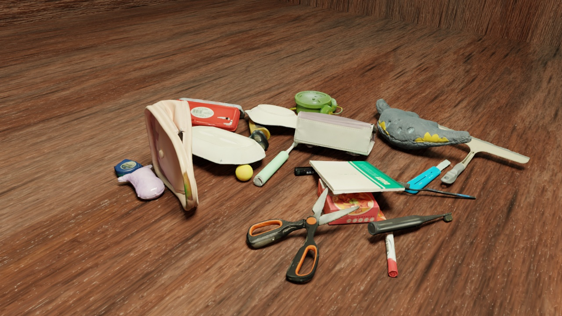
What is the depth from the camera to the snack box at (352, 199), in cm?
86.2
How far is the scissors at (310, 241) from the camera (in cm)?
75.6
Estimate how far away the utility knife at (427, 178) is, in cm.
98.9
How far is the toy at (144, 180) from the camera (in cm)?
88.8
